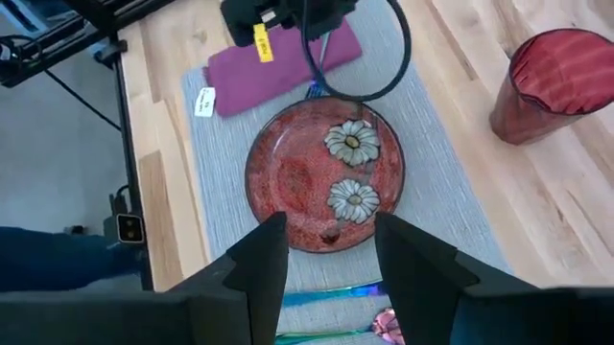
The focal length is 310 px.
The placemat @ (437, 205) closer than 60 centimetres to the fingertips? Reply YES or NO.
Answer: YES.
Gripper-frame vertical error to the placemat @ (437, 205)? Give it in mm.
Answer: Move the gripper 117 millimetres down.
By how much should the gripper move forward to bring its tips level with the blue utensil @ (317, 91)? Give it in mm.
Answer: About 386 millimetres, forward only.
